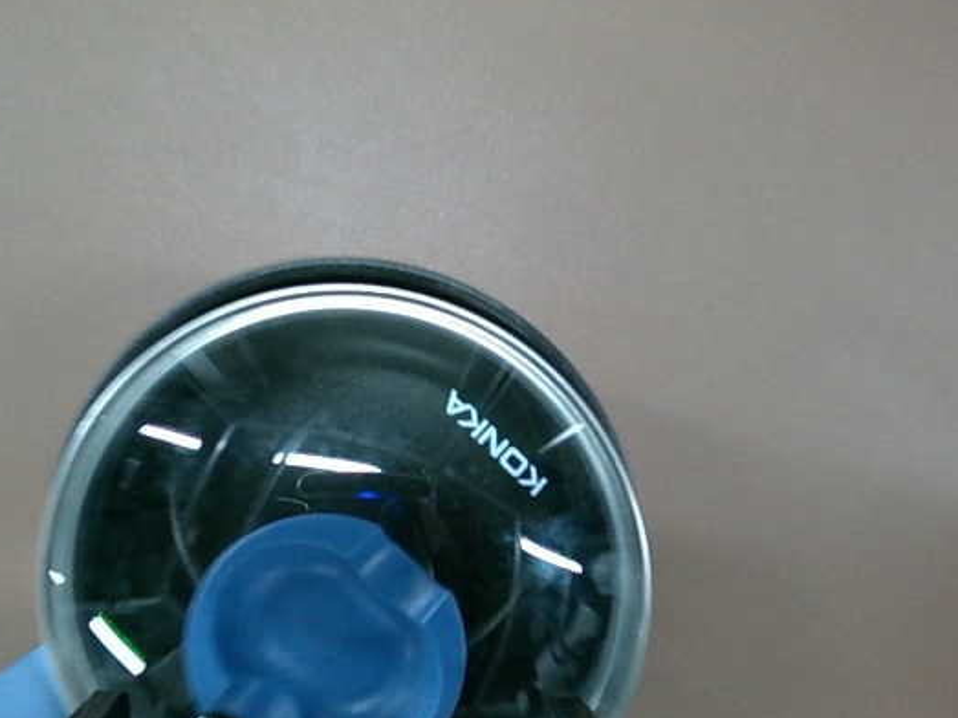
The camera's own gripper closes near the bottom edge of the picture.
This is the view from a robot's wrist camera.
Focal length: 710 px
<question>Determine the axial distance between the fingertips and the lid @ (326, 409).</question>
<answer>0.027 m</answer>
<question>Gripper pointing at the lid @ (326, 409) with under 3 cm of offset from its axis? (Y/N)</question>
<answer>N</answer>
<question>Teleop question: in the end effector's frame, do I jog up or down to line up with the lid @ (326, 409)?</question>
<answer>up</answer>
